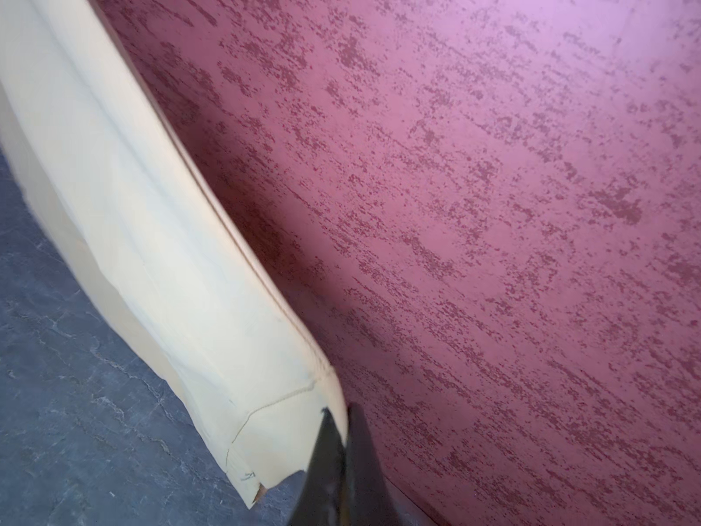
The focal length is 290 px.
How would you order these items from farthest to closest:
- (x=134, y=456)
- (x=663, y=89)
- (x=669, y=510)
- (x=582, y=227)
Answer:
(x=669, y=510)
(x=134, y=456)
(x=582, y=227)
(x=663, y=89)

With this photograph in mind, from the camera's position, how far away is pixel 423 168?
1.022 ft

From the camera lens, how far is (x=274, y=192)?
1.273ft

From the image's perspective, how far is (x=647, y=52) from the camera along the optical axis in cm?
22.9

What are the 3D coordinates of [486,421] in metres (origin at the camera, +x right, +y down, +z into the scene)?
(0.174, 0.191, 0.395)

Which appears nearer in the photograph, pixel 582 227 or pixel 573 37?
pixel 573 37

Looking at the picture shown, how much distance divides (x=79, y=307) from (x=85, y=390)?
12.2cm

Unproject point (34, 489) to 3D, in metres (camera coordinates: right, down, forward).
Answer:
(-0.306, 0.206, 0.278)

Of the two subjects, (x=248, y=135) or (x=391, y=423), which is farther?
(x=391, y=423)

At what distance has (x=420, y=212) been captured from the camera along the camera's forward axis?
0.329 metres

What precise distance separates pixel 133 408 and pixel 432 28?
1.688 feet

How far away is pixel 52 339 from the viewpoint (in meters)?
0.364

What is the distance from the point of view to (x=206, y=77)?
367 mm

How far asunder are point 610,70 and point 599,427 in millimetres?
338

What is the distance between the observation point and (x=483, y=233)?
0.314m

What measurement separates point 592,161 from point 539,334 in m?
0.169

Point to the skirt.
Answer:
[127, 228]

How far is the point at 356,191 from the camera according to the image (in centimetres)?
34.7
